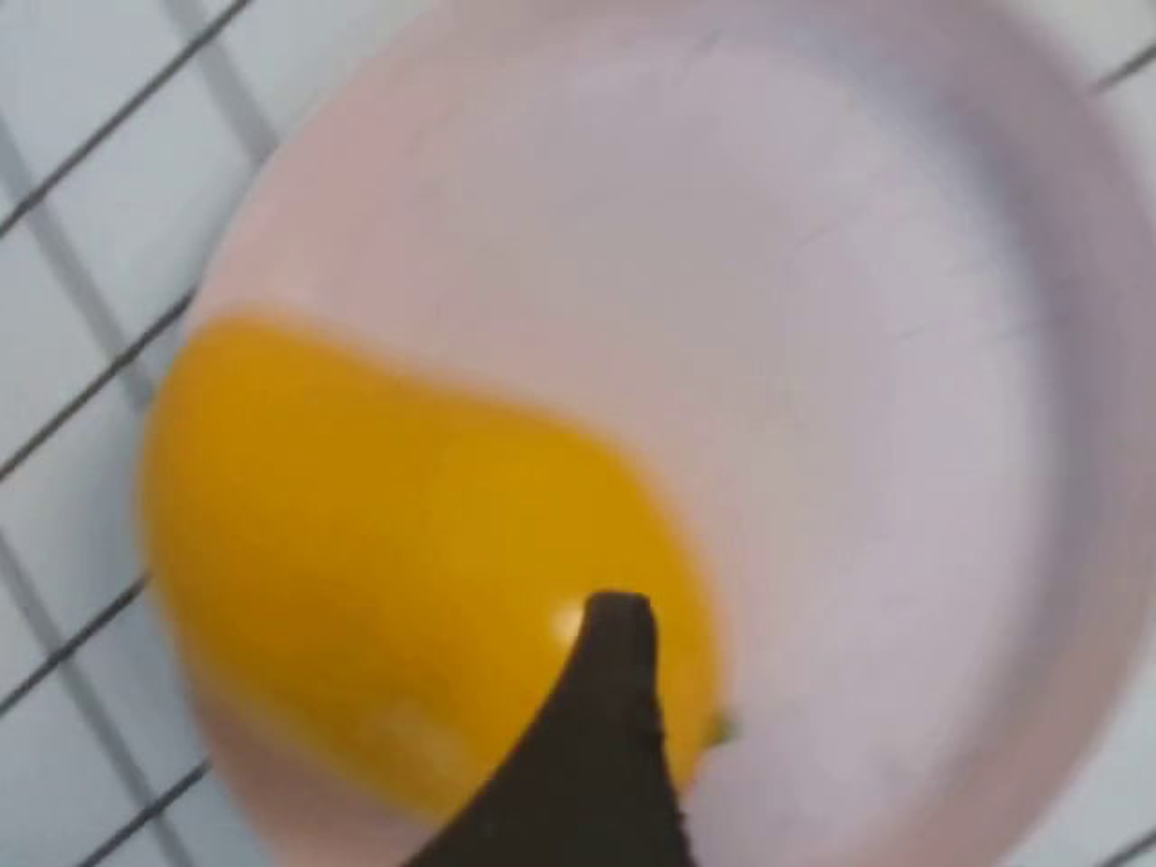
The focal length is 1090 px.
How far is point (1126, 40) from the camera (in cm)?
18.8
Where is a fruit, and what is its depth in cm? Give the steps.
Pixel: (380, 542)
Edge pixels: (140, 487), (718, 700)
Span in the image = √((718 - 140)² + (700 - 487)²) = 616 px
Actual span ≈ 10.8 cm
Depth = focal length × actual span / span in the image = 1090 × 10.8 / 616 = 19.1 cm
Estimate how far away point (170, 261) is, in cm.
23.9
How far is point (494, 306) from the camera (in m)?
0.219
